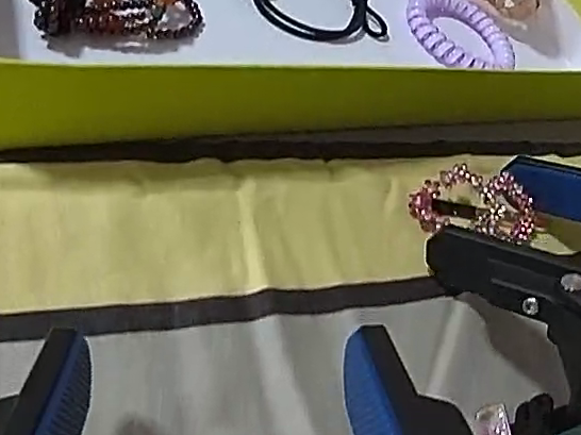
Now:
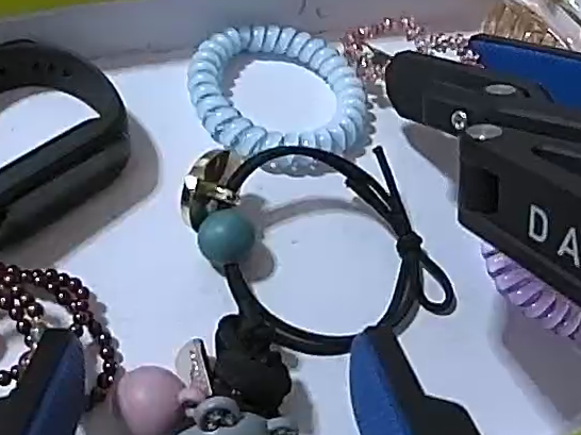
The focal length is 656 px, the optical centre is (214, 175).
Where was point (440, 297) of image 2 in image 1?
[377, 29]
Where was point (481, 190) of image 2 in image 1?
moved
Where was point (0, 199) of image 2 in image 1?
out of view
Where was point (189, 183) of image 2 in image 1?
out of view
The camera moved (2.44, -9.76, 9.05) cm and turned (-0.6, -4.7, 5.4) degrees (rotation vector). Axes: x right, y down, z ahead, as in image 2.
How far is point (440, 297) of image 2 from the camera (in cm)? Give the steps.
In image 1: (377, 29)
Lens distortion: too large to triangulate
Estimated depth ≈ 15.8 cm
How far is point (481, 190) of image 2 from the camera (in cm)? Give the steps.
In image 1: it moved, so can't triangulate
Estimated depth ≈ 11.0 cm
